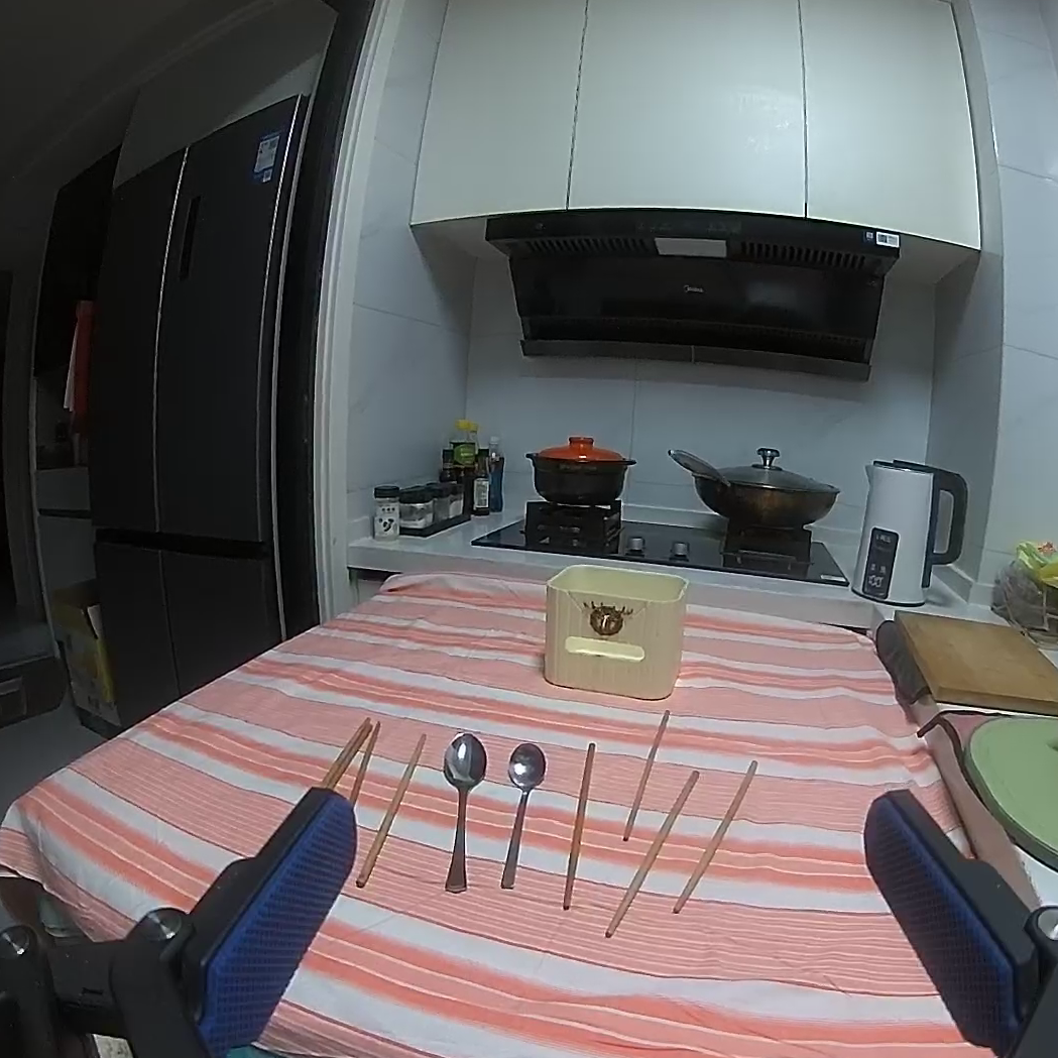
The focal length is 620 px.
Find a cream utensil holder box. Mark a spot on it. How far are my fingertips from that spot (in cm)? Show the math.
Where the fingertips would meet: pixel (613, 778), depth ≈ 12.9 cm
Cream utensil holder box: pixel (615, 626), depth ≈ 73.0 cm
Forward = object depth - fingertip depth = 73.0 - 12.9 = 60.1 cm
Right of the fingertips ≈ 0.7 cm
Down from the fingertips ≈ -1.4 cm
Distance = sqrt(forward^2 + right^2 + down^2) = sqrt(60.1^2 + 0.7^2 + (-1.4)^2) = 60.1 cm
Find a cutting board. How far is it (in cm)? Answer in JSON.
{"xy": [973, 664], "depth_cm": 68.3}
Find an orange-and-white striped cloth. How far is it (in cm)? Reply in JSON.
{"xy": [772, 1028], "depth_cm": 29.7}
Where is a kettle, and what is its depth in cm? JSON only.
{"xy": [896, 563], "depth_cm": 98.4}
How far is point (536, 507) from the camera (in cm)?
138.2
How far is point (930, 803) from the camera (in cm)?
51.6
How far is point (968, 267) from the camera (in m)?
1.05
